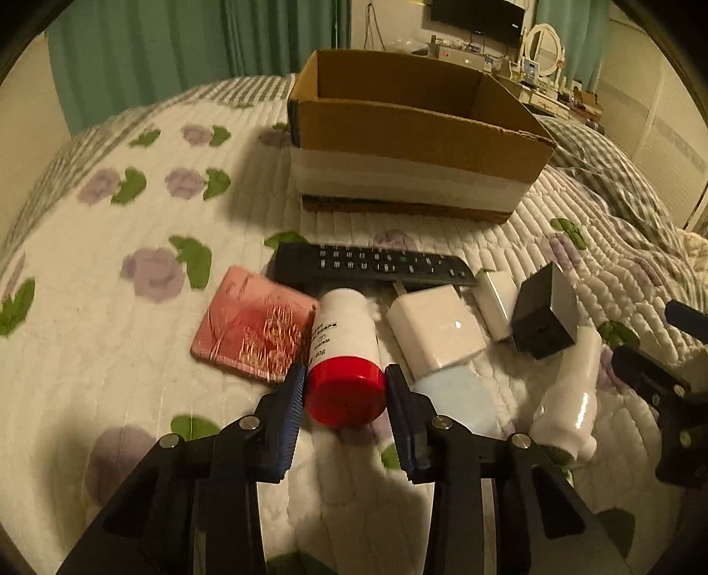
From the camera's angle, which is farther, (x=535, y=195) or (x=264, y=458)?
(x=535, y=195)

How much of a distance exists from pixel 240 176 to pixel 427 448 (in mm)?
270

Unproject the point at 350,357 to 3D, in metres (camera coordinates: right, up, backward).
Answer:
(0.003, -0.022, -0.108)

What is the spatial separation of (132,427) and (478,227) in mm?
302

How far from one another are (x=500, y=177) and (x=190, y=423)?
26.6 centimetres

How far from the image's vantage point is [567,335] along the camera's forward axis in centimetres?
13.7

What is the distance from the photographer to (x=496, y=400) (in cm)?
15.1

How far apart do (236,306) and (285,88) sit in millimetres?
460

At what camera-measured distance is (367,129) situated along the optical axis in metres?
0.16

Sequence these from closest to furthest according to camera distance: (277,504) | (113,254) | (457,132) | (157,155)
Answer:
(277,504)
(113,254)
(457,132)
(157,155)

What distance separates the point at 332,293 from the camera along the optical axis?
0.16 metres

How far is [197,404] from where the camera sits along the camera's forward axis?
4.10 inches

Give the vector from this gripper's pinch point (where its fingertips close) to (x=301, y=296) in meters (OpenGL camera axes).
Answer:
(-0.027, 0.039, -0.044)

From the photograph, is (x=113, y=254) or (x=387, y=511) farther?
(x=113, y=254)

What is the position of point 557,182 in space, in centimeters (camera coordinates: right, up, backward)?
(27.2, 15.3, -24.2)

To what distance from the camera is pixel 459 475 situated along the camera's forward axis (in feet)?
0.17

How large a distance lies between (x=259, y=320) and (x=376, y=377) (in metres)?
0.08

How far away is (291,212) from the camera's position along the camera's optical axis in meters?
0.23

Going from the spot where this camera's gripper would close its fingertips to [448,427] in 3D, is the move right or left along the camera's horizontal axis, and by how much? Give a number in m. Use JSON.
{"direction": "right", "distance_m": 0.032}

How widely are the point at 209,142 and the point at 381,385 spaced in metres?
0.31

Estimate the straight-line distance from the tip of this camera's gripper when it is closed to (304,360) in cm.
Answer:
2.6

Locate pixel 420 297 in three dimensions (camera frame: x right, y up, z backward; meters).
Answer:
(0.048, 0.003, -0.167)

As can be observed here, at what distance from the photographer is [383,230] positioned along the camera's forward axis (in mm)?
229

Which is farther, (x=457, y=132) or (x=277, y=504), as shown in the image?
(x=457, y=132)

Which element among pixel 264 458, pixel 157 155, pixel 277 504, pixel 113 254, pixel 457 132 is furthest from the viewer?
pixel 157 155

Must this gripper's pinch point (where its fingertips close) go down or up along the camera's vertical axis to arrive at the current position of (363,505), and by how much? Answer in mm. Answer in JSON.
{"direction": "down", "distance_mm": 52}

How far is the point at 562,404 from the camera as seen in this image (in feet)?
0.36
